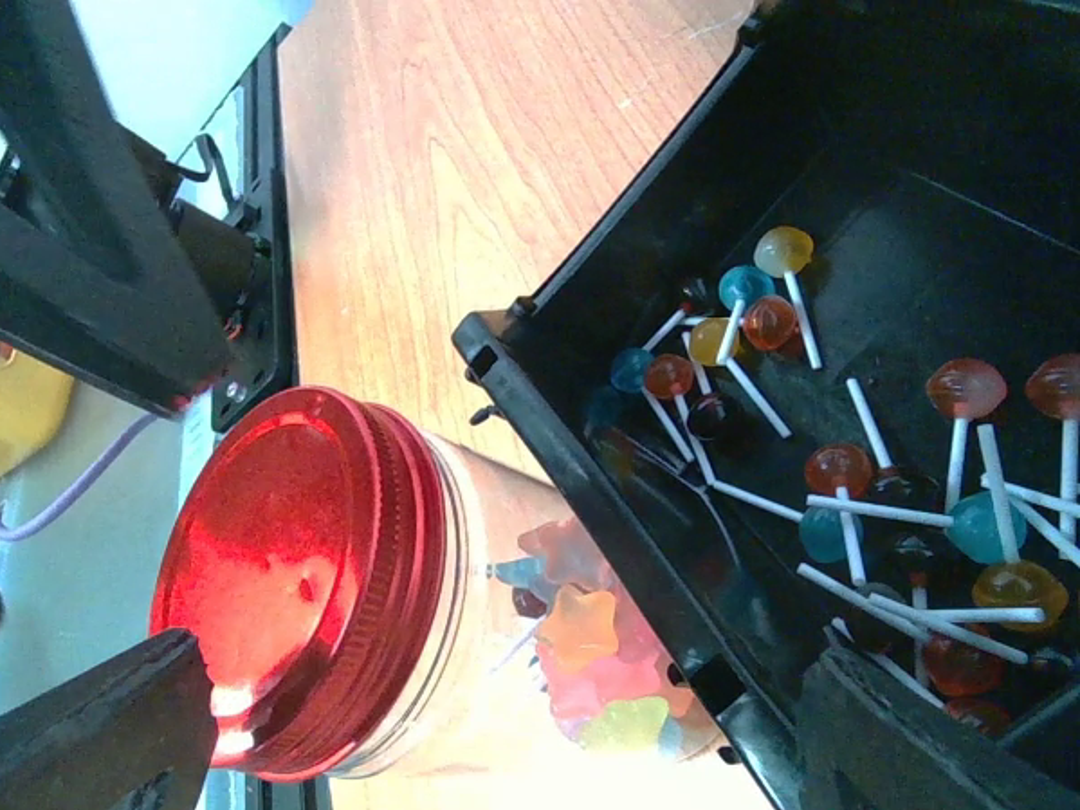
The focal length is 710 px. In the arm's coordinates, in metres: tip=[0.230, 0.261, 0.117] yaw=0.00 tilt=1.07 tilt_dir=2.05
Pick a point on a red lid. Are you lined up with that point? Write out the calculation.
Red lid: at (300, 569)
Going straight down, the gripper lands at: (797, 718)
Gap right in the image ~ -0.027 m
Gap up in the image ~ 0.016 m
Image right, in the arm's axes = (cos(yaw), sin(yaw)) = (cos(0.00), sin(0.00)) = (1.000, 0.000)
Image up, in the arm's axes = (-sin(yaw), cos(yaw)) = (0.000, 1.000)
Move = gap right * image right + gap up * image up = -0.027 * (1.000, 0.000) + 0.016 * (0.000, 1.000) = (-0.027, 0.016) m
New position = tip + move = (0.230, 0.261) + (-0.027, 0.016) = (0.203, 0.277) m
Distance to move = sqrt((-0.027)**2 + 0.016**2) = 0.031 m
Lined up (within 0.02 m)? 0.031 >= 0.02, so no
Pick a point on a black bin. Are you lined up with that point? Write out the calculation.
Black bin: at (902, 130)
Going straight down, the gripper lands at: (797, 718)
Gap right in the image ~ 0.056 m
Gap up in the image ~ 0.136 m
Image right, in the arm's axes = (cos(yaw), sin(yaw)) = (cos(0.00), sin(0.00)) = (1.000, 0.000)
Image up, in the arm's axes = (-sin(yaw), cos(yaw)) = (0.000, 1.000)
Move = gap right * image right + gap up * image up = 0.056 * (1.000, 0.000) + 0.136 * (0.000, 1.000) = (0.056, 0.136) m
New position = tip + move = (0.230, 0.261) + (0.056, 0.136) = (0.286, 0.397) m
Distance to move = sqrt(0.056**2 + 0.136**2) = 0.147 m
Lined up (within 0.02 m)? 0.147 >= 0.02, so no
